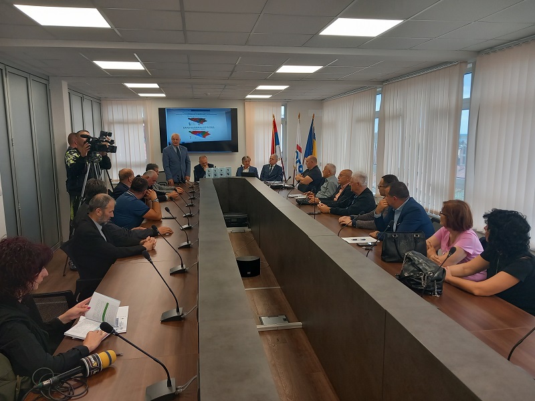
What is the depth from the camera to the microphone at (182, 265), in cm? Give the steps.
Edges: (153, 224), (174, 274)
True size across the line of sight ≈ 38.7 cm
Size in the image = √((174 - 153)² + (274 - 224)²) = 54 px
Focal length ≈ 420 px
Depth = focal length · true size / size in the image = 420 · 38.7 / 54 = 301.0 cm
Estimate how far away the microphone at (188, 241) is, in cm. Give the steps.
Edges: (168, 207), (182, 248)
True size across the line of sight ≈ 38.5 cm
Size in the image = √((182 - 168)² + (248 - 207)²) = 43 px
Depth = focal length · true size / size in the image = 420 · 38.5 / 43 = 376.0 cm
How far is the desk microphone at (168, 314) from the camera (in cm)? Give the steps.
Edges: (147, 250), (166, 322)
True size across the line of sight ≈ 38.6 cm
Size in the image = √((166 - 147)² + (322 - 250)²) = 74 px
Depth = focal length · true size / size in the image = 420 · 38.6 / 74 = 219.1 cm
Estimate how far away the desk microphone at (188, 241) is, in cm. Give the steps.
Edges: (168, 207), (182, 248)
True size across the line of sight ≈ 38.6 cm
Size in the image = √((182 - 168)² + (248 - 207)²) = 43 px
Depth = focal length · true size / size in the image = 420 · 38.6 / 43 = 377.0 cm
